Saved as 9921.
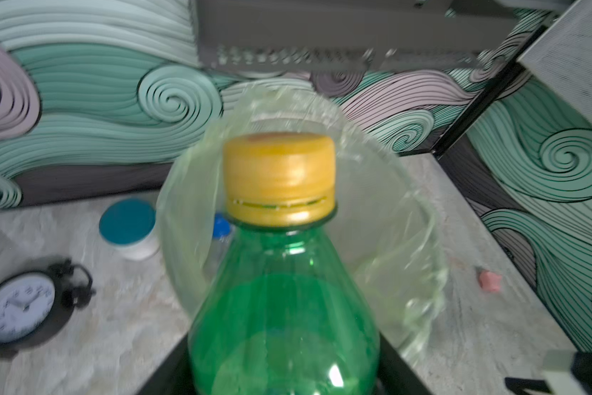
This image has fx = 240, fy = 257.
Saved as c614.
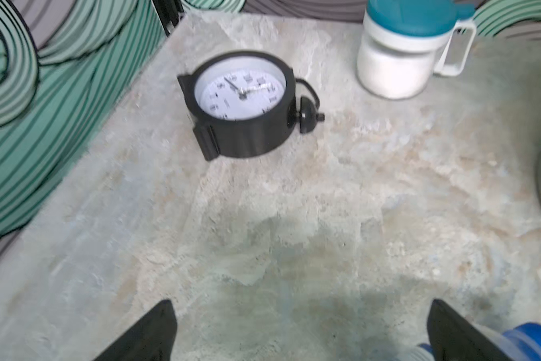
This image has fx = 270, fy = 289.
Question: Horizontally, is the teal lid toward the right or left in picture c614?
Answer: Right.

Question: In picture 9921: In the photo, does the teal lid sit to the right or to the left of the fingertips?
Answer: Left.

